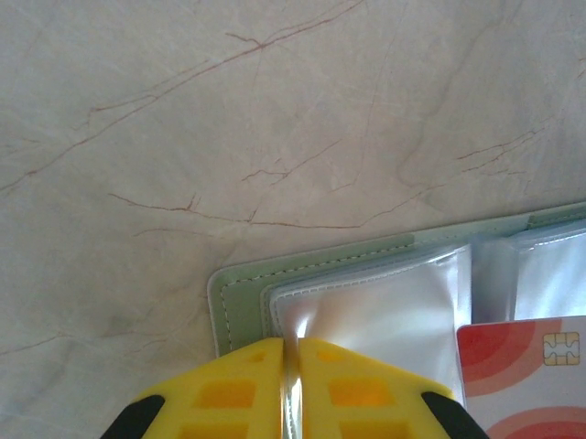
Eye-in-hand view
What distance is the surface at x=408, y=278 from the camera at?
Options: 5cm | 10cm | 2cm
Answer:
10cm
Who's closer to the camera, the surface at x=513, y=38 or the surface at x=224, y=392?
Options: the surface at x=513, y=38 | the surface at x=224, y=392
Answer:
the surface at x=224, y=392
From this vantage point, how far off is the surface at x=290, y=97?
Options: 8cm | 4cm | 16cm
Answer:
8cm
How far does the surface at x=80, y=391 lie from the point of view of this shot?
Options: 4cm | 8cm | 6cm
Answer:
8cm
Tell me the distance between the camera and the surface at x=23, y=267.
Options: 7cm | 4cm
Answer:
7cm
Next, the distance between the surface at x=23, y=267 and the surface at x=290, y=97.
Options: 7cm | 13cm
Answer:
7cm
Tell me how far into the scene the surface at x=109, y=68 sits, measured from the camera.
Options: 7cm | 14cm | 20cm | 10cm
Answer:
7cm
